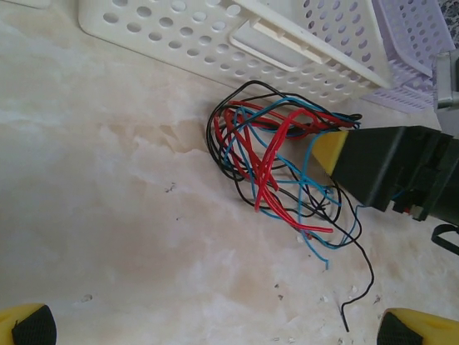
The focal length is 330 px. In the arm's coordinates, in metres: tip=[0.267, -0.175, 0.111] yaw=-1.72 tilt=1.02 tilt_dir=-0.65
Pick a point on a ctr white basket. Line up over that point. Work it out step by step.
Ctr white basket: at (317, 49)
Where the gripper would land: (98, 327)
Gap right in the picture ≈ 0.095 m
Gap up in the picture ≈ 0.177 m
Picture right, in the arm's axes = (cos(yaw), sin(yaw)) = (cos(-1.72), sin(-1.72)) = (-0.149, -0.989)
Picture up, in the arm's axes = (-sin(yaw), cos(yaw)) = (0.989, -0.149)
Move = gap right × picture right + gap up × picture up = 0.095 × (-0.149, -0.989) + 0.177 × (0.989, -0.149) = (0.161, -0.120) m
New position = tip + move = (0.267, -0.175) + (0.161, -0.120) = (0.428, -0.295) m
Distance to move = √(0.161² + (-0.120)²) = 0.201 m
Lined up before the move (within 0.02 m)? 0.201 ≥ 0.02, so no
